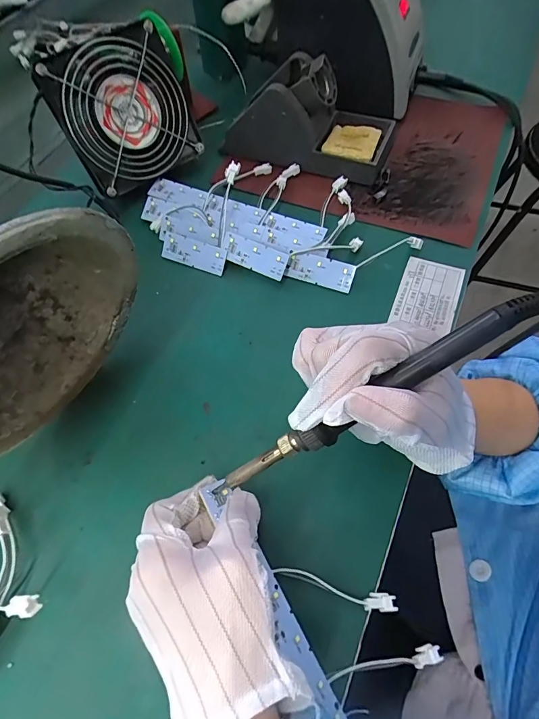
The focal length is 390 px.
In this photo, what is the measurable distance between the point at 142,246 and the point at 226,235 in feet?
0.289

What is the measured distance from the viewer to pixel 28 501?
28.3 centimetres

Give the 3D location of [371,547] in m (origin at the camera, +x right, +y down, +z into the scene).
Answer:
(0.067, 0.123, 0.256)

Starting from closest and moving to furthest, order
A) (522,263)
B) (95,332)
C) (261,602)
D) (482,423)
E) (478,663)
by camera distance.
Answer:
(261,602)
(482,423)
(95,332)
(478,663)
(522,263)

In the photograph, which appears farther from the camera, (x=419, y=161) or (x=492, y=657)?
(x=419, y=161)

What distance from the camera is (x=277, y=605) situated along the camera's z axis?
0.229 meters

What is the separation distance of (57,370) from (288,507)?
20.3 centimetres

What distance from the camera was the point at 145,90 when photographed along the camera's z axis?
37.6 centimetres

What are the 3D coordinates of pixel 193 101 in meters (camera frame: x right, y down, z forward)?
(-0.096, -0.326, 0.494)

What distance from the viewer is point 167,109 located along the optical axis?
39.0cm

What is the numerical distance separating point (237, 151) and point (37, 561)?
0.427 meters

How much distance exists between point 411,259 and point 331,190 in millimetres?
121

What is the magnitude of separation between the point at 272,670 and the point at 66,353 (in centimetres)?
25.1

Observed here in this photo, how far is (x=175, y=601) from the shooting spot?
183 millimetres

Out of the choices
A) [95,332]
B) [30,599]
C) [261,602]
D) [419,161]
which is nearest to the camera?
[261,602]

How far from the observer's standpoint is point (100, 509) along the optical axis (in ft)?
0.905

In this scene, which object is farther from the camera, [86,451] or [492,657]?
[492,657]

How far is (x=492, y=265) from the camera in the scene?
138.3 centimetres

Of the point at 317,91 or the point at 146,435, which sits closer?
the point at 146,435

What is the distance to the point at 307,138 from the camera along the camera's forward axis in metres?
0.401

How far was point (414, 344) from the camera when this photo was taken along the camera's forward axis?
7.87 inches

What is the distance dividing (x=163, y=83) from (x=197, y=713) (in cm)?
47.1

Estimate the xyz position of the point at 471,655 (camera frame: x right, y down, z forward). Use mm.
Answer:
(183, 268, 354)
